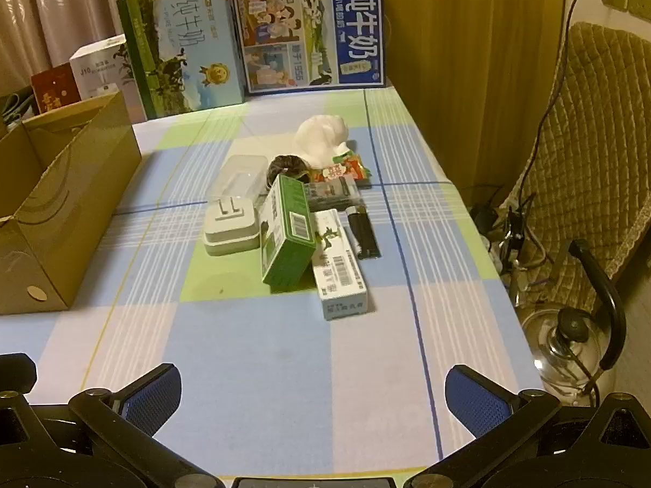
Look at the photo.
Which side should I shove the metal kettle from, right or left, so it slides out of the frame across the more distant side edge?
right
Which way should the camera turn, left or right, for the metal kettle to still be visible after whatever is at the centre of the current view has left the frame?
right
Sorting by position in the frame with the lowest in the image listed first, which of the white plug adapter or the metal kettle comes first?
the metal kettle
